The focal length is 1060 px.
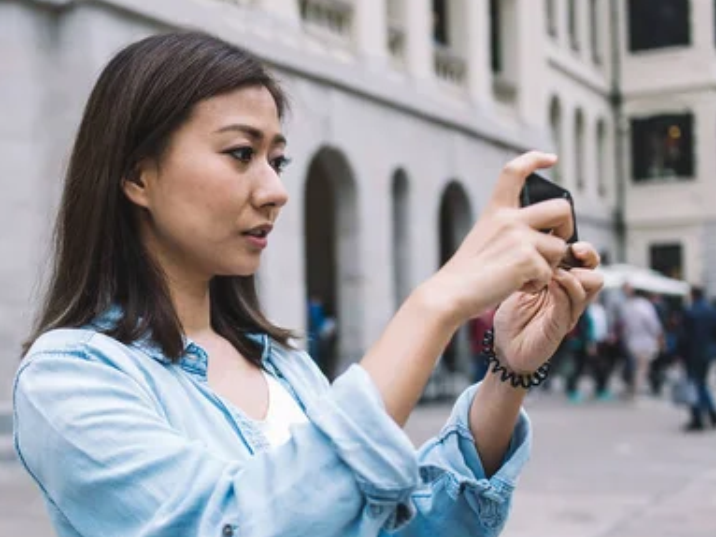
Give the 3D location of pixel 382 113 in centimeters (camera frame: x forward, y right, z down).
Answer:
(1734, 39, -251)

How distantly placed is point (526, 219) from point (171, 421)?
1.80 ft

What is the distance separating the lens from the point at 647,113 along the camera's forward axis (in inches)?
1362

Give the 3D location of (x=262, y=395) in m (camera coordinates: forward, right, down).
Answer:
(1.68, -0.15, 0.20)

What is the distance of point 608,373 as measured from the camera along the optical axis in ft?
63.1

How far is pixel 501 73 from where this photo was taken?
23.4 metres

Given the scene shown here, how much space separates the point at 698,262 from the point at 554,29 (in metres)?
9.46

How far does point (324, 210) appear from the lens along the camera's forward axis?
23.2 meters

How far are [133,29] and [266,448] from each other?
10.9 m

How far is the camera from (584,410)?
1658 centimetres

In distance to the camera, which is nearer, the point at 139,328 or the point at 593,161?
the point at 139,328

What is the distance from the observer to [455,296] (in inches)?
46.4

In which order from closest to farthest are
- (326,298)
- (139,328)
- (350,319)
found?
(139,328) < (350,319) < (326,298)

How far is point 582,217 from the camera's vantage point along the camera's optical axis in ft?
102

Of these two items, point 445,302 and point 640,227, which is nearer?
point 445,302

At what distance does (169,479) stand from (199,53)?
62 cm

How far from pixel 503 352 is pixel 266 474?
1.86 ft

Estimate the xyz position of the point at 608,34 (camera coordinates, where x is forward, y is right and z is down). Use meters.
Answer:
(34.54, 7.90, -7.39)

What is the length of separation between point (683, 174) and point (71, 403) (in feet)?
116

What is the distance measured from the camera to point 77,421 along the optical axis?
127cm

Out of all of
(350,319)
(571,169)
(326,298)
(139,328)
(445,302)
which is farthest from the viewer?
(571,169)

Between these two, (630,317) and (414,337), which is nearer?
(414,337)

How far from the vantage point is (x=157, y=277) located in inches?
61.3
